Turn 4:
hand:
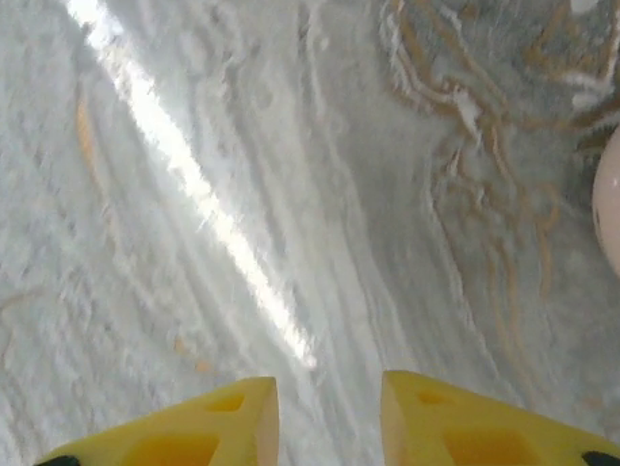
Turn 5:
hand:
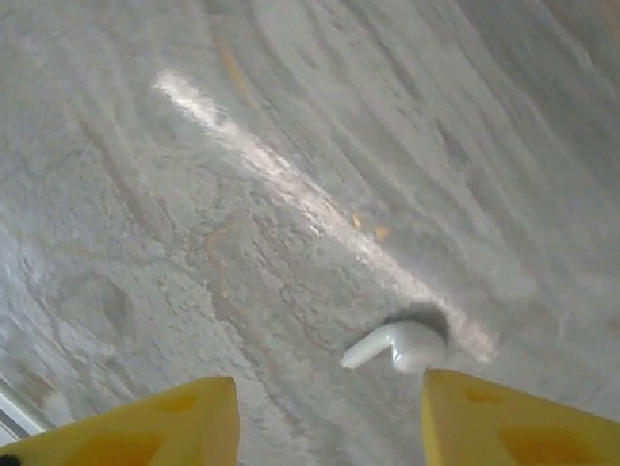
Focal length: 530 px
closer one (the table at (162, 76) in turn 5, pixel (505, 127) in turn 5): pixel (505, 127) in turn 5
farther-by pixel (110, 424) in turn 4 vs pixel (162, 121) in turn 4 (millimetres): 35
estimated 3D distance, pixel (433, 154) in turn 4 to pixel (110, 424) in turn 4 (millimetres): 117
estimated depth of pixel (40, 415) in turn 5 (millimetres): 238
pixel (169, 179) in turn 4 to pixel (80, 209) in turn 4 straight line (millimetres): 26
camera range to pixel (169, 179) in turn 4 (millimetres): 123
